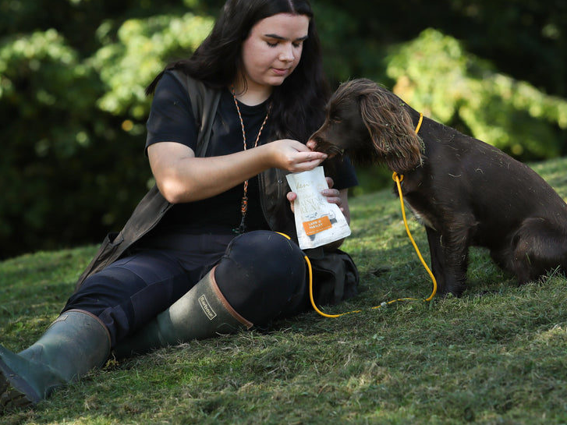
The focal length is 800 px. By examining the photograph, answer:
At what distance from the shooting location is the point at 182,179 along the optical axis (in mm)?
3433

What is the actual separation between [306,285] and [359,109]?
0.85m

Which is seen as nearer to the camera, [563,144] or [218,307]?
[218,307]

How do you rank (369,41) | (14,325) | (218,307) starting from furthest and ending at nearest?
(369,41)
(14,325)
(218,307)

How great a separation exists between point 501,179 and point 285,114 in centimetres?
106

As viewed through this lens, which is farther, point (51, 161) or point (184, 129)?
point (51, 161)

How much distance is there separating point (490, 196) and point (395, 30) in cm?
990

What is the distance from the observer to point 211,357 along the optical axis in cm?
322

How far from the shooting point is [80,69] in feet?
33.1

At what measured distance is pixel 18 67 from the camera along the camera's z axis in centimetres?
1036

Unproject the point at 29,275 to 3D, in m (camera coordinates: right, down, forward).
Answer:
(-1.90, 0.47, 6.04)

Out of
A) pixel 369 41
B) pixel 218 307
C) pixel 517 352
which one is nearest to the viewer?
pixel 517 352

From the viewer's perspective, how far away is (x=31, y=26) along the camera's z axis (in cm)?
1168

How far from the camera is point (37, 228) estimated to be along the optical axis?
1318 cm

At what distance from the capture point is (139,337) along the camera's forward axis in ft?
11.4

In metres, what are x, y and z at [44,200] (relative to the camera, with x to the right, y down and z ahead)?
(-3.65, -0.18, 12.30)

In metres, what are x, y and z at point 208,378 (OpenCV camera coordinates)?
(-0.28, 0.63, 3.03)

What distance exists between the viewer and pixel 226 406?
2.76 metres

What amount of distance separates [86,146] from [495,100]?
239 inches

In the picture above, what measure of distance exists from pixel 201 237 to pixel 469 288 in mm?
1346

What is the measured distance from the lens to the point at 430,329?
3215 mm

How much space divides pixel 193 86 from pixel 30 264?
343cm
